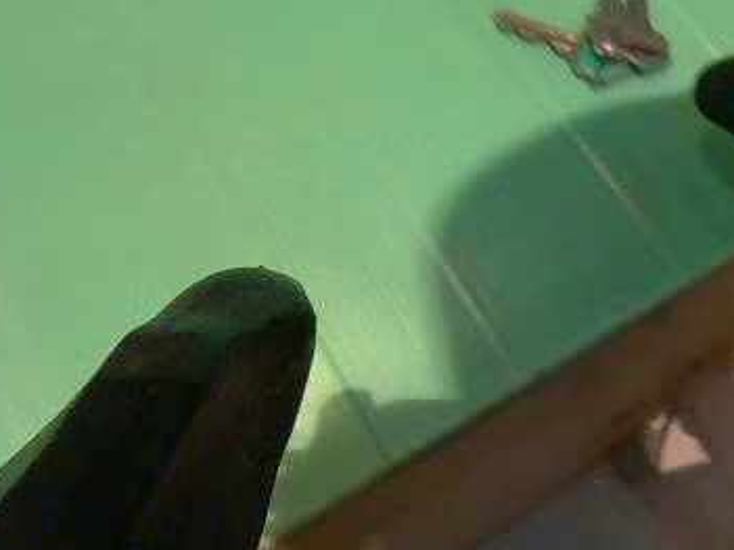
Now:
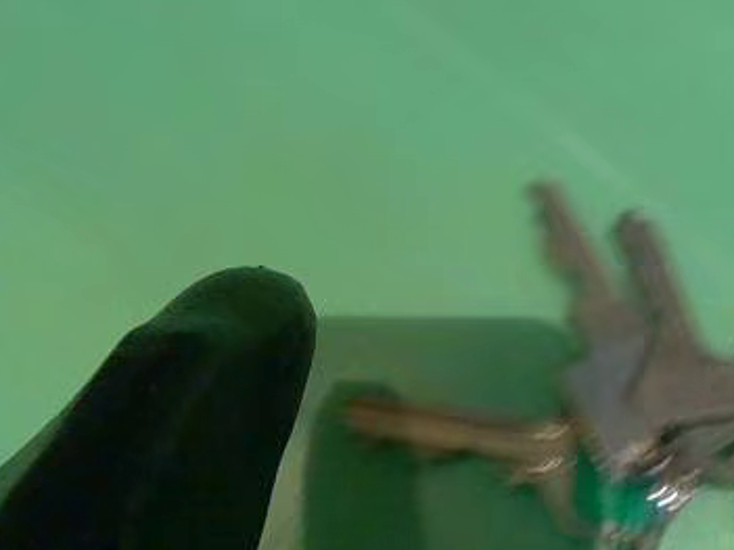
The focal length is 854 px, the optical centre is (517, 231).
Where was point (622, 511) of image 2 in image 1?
[601, 67]
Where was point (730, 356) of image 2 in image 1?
[662, 33]
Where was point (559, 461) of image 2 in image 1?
[578, 45]
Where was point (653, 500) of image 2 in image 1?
[612, 67]
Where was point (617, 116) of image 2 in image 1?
out of view
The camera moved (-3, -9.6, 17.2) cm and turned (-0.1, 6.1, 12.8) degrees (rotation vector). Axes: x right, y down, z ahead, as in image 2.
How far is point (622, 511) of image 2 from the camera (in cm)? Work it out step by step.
Same point in image 1: (601, 67)
Lens distortion: small
Without the rotation = (601, 67) rotated by (0.1, -6.1, -12.8) degrees = (472, 61)
Disparity in y = 61 - 511 = -450 px
Pixels from centre = 61 - 231 = -170 px
Depth = (focal length * move down - pixels from centre * move ahead) / disparity = (854 * (-9.6) - (-170) * 17.2) / (-450) = (-8198.4 - (-2924)) / (-450) = -5274.4 / (-450) = 11.7 cm
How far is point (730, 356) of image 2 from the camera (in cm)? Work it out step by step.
Same point in image 1: (662, 33)
Lens distortion: small
Without the rotation = (662, 33) rotated by (0.1, -6.1, -12.8) degrees = (524, 16)
Disparity in y = 16 - 356 = -340 px
Pixels from centre = 16 - 231 = -215 px
Depth = (focal length * move down - pixels from centre * move ahead) / disparity = (854 * (-9.6) - (-215) * 17.2) / (-340) = (-8198.4 - (-3698)) / (-340) = -4500.4 / (-340) = 13.2 cm
